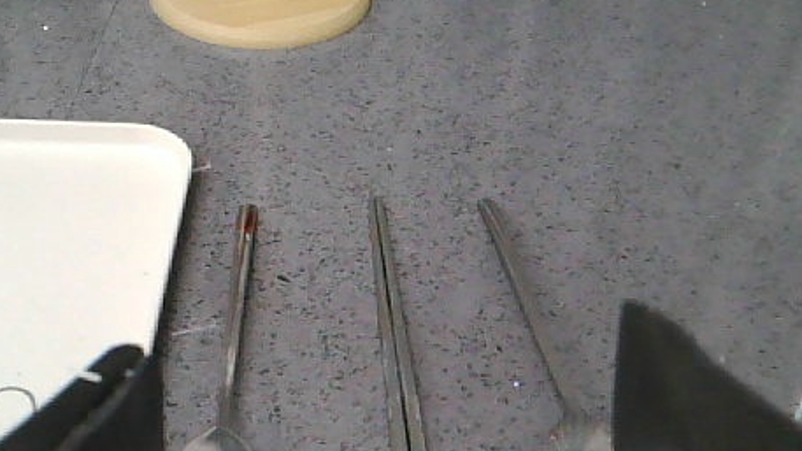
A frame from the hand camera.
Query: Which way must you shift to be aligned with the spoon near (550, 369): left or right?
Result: Right
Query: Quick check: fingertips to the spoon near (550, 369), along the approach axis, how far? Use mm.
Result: 203 mm
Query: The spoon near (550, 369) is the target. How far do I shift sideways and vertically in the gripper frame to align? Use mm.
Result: 66 mm to the right, 130 mm down
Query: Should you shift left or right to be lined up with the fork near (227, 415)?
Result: Left
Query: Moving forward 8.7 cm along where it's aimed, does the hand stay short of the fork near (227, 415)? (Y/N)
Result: Y
